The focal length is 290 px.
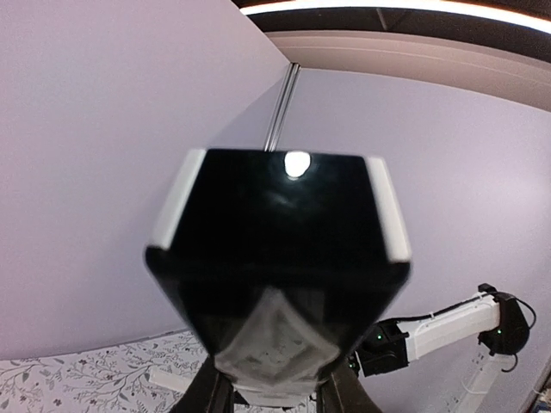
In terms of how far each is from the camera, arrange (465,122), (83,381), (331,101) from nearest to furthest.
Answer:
(83,381) → (465,122) → (331,101)

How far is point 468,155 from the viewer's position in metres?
0.65

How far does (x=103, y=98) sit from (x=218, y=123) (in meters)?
0.33

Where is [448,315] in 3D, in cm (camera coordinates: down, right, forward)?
(18.1, 28.2, 39.1)

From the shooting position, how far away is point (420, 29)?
6.670 ft

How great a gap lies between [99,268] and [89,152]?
256 millimetres

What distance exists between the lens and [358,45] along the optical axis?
7.603 ft

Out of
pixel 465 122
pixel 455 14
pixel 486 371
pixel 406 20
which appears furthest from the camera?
pixel 406 20

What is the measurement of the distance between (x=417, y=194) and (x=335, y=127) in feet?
1.03

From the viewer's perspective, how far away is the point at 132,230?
62.2 cm

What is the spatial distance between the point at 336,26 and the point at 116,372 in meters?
3.00

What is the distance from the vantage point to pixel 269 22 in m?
2.76

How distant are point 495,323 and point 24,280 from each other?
857 millimetres

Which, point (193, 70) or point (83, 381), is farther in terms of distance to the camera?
point (193, 70)

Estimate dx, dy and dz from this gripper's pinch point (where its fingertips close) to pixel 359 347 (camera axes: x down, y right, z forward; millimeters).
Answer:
(172, 134, 311)

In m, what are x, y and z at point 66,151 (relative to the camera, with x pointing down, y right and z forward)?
(-0.097, -0.385, 0.450)

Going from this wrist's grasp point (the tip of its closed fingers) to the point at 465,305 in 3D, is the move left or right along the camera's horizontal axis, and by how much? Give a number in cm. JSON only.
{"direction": "right", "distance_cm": 32.1}

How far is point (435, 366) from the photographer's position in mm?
620

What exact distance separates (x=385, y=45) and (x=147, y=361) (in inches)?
106.38

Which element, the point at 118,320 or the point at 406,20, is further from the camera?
the point at 406,20

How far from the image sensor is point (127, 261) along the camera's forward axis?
0.63 meters

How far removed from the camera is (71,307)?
1.693 ft

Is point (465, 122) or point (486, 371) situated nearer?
point (486, 371)

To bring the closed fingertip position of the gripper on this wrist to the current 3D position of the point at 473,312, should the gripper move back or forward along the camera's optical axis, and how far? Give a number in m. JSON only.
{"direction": "forward", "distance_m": 0.278}

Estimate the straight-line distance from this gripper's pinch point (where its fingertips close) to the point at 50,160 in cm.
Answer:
54.1

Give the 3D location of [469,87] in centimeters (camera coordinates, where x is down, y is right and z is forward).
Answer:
(-90.9, 154.9, 183.6)

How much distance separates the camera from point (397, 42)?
2.13 m
